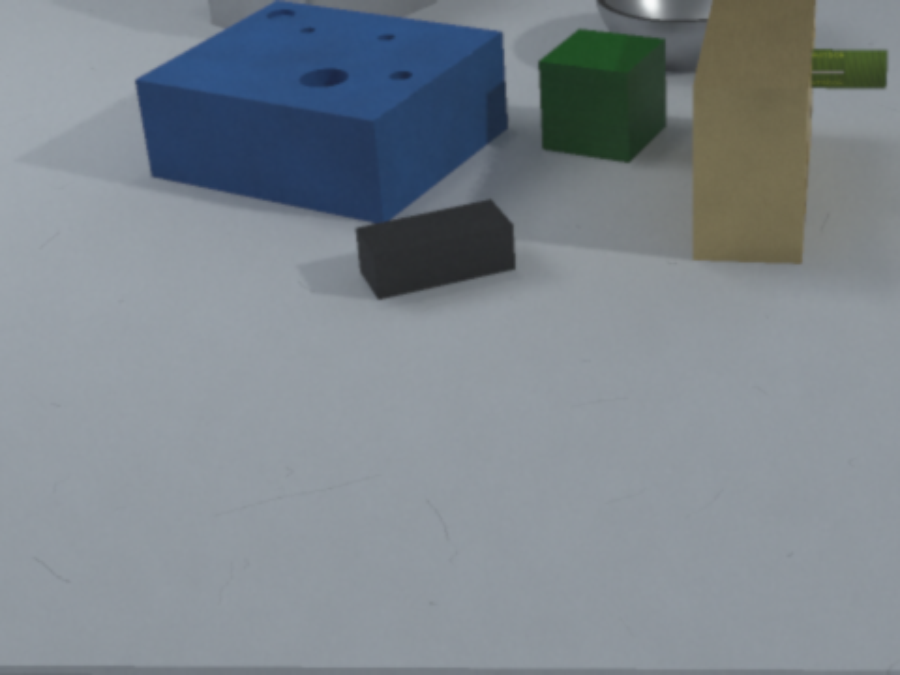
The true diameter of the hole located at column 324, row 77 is 25 millimetres.
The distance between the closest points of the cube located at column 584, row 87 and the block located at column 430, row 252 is 103 millimetres.
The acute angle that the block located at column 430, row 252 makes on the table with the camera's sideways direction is 19 degrees.
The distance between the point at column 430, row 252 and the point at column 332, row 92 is 120 millimetres.
